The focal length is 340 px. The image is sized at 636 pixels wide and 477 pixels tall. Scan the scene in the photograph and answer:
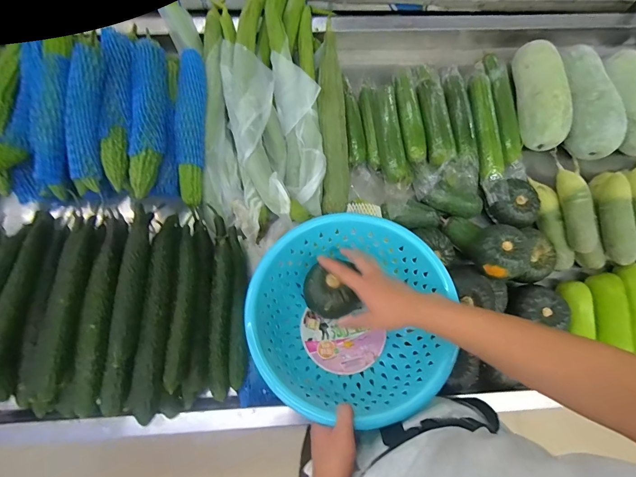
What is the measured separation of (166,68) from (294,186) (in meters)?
0.350

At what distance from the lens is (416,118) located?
71.0 centimetres

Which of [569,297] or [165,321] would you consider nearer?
[165,321]

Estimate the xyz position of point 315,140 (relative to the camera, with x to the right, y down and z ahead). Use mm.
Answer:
(-6, -203, 697)

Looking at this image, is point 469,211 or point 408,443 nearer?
point 408,443

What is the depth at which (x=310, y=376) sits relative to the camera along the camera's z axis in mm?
559

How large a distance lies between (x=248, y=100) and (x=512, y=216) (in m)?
0.589

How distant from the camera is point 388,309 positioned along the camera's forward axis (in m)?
0.476

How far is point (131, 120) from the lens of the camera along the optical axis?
2.111 feet

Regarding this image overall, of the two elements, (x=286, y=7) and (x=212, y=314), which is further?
(x=286, y=7)

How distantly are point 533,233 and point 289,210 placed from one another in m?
0.508

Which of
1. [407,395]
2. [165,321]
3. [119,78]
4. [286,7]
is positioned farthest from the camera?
[286,7]

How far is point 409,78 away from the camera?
29.12 inches

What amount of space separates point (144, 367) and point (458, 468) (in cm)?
46.2

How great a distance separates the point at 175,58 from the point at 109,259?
0.449 m

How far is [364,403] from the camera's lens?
1.631 feet

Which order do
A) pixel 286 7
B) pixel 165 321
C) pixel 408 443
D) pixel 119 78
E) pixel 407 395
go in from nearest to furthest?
pixel 408 443
pixel 407 395
pixel 165 321
pixel 119 78
pixel 286 7

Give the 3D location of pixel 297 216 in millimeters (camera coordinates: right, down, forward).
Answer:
(-40, -43, 648)

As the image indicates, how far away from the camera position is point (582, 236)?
0.680m

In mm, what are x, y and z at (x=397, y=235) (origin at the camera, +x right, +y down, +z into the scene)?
(132, -5, 559)

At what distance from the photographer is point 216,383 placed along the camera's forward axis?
59.1 centimetres

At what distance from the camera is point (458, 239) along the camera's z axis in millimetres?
694

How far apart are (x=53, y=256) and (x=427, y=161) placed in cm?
76.9
